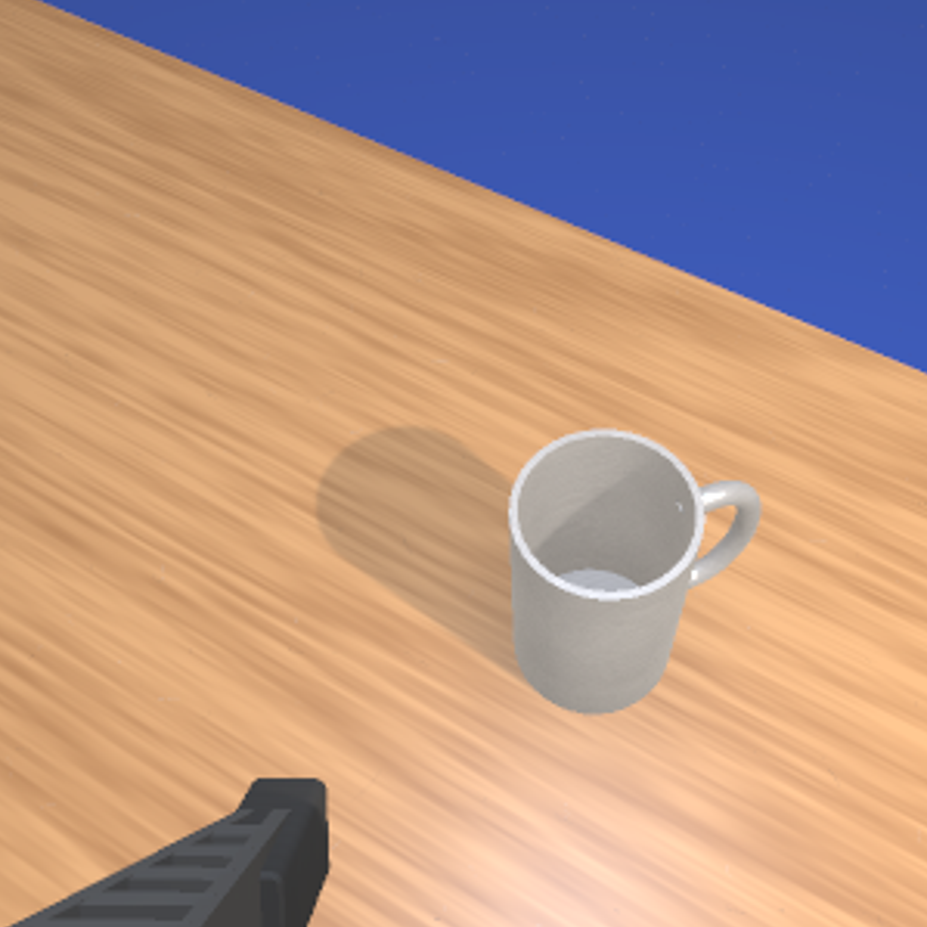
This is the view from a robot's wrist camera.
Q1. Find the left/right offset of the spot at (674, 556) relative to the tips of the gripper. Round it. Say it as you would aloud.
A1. Right three centimetres

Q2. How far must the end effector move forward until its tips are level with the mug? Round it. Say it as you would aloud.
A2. Thirty-three centimetres

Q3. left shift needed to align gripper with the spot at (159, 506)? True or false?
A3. True

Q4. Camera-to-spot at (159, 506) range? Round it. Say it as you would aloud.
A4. Fifty-one centimetres

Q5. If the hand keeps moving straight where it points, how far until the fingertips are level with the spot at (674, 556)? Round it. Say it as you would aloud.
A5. Twenty-nine centimetres

